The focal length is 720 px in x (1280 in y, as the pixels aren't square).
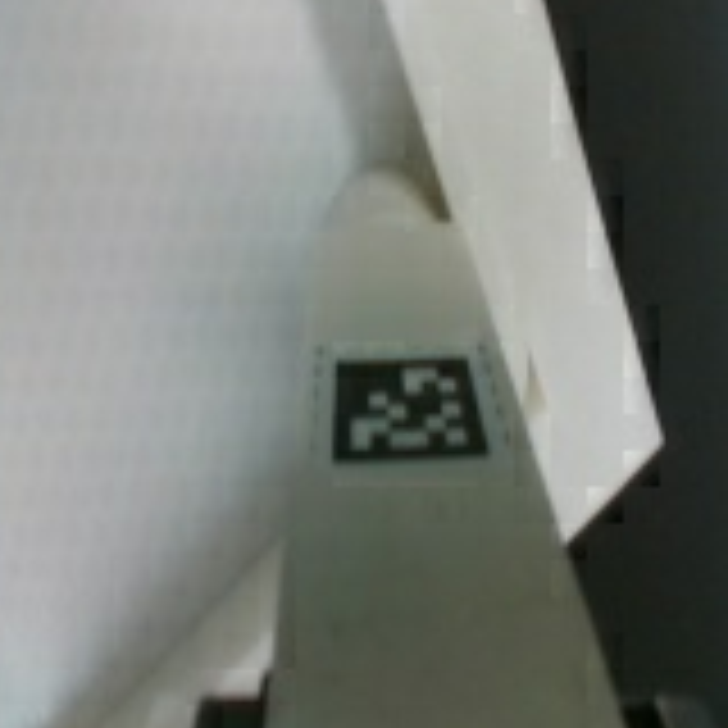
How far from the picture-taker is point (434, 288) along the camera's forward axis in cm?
11.7

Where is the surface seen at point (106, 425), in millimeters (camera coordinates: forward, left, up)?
(185, 66, -9)

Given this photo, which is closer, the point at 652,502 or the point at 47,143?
the point at 47,143

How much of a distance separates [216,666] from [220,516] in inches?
0.97

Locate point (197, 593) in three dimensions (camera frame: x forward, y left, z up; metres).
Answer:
(0.195, 0.045, -0.035)

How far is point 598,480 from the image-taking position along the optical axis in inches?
6.43

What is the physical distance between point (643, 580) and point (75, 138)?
164 mm

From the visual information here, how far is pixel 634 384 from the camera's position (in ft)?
0.52

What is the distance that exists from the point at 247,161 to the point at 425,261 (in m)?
0.07

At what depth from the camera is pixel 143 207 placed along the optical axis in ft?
0.57

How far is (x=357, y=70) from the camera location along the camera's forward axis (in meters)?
0.17

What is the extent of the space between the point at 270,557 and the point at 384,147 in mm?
67

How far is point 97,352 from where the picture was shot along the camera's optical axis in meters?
0.18

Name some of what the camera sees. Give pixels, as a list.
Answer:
- held leg [416, 552]

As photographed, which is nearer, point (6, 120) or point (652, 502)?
point (6, 120)

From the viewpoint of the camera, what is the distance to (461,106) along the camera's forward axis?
14.7cm

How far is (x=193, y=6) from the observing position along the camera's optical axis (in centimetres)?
16.6
